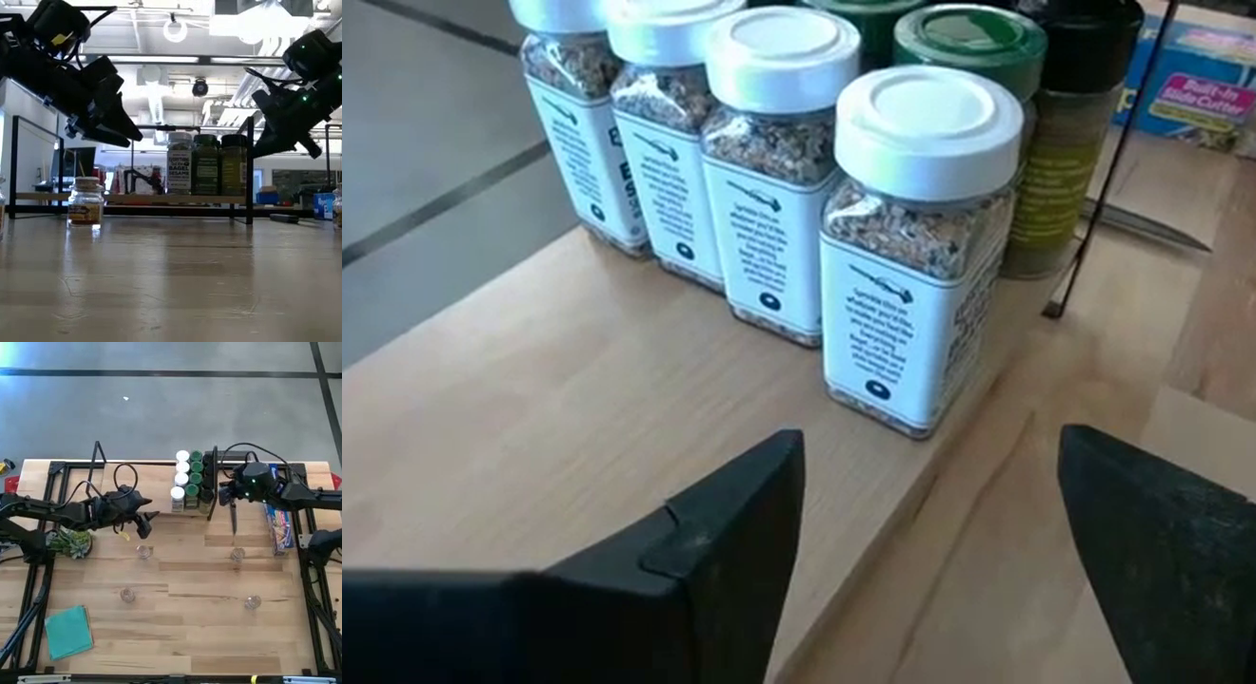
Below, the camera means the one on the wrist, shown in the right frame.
How far does the TCP still need to travel forward to reach the level of the white-lidded jars at <922, 247>, in cm?
5.7 centimetres

